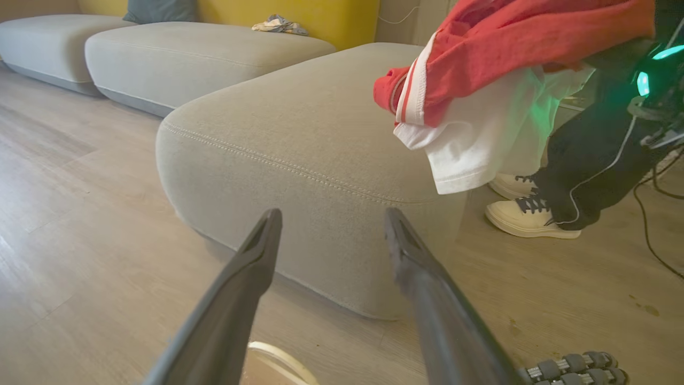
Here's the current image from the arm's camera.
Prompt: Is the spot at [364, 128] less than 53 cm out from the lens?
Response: Yes

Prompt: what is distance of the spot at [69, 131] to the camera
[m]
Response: 1.081 m

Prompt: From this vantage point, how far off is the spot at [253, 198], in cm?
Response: 41.1 cm

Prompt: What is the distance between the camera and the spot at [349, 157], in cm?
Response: 36.7 cm

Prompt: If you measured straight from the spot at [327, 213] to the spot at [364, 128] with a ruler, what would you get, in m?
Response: 0.150 m

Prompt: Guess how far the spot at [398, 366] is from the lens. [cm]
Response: 47.4 cm

